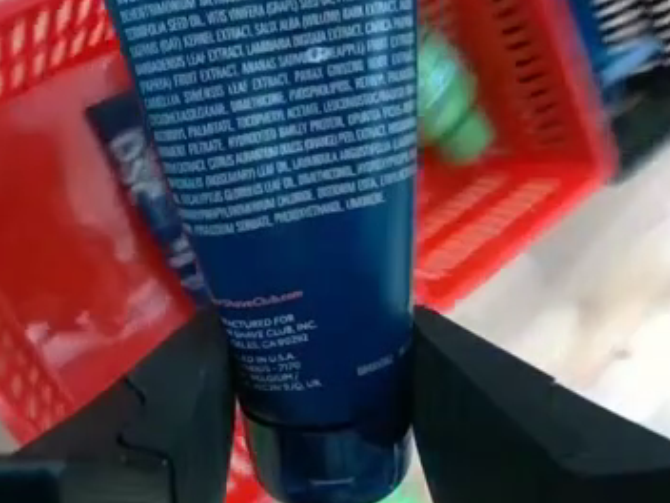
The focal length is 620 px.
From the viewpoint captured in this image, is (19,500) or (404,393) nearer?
(19,500)

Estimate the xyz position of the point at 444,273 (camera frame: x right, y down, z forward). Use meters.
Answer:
(0.038, 0.008, 0.229)

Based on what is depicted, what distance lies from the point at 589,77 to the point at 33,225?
0.860 feet

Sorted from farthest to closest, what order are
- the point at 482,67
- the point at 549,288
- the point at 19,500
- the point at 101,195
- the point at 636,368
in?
the point at 636,368
the point at 549,288
the point at 482,67
the point at 101,195
the point at 19,500

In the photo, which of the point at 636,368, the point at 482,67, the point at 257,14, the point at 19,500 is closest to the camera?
the point at 19,500

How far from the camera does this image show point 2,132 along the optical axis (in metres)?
0.183

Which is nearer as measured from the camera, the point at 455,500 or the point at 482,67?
the point at 455,500

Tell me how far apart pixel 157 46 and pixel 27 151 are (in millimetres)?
146

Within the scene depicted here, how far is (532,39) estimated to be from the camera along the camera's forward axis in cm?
24.9

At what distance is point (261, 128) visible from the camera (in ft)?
0.234

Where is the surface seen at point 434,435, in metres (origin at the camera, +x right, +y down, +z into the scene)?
(0.014, 0.026, 0.091)

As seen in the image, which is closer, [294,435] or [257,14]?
[257,14]

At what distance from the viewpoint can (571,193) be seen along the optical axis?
248mm

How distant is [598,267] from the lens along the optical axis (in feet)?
1.140

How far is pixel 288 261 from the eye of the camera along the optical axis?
79 mm

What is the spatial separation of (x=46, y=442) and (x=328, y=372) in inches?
1.56

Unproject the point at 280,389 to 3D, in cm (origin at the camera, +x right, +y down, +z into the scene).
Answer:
(-0.8, 1.9, 8.8)

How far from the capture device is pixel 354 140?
2.93 inches

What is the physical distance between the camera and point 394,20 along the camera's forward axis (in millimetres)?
72

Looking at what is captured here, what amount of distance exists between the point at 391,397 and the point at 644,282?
322 mm

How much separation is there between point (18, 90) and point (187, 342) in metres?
0.137

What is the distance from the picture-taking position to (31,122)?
0.188m
